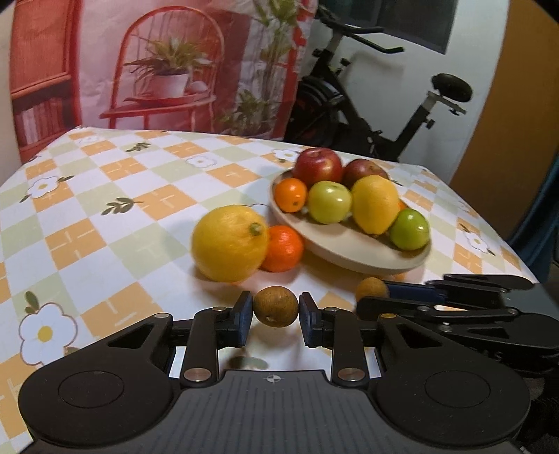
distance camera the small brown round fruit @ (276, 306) 134 mm
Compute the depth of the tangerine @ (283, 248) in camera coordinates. 194 mm
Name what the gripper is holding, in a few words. A small round brown-orange object
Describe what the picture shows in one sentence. A black gripper holds a small round brown-orange object above a table with a checked floral cloth, where some fruit sits on a plate and some lies on the cloth, with a plant on a red chair and an exercise bike in the background.
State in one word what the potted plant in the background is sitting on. Chair
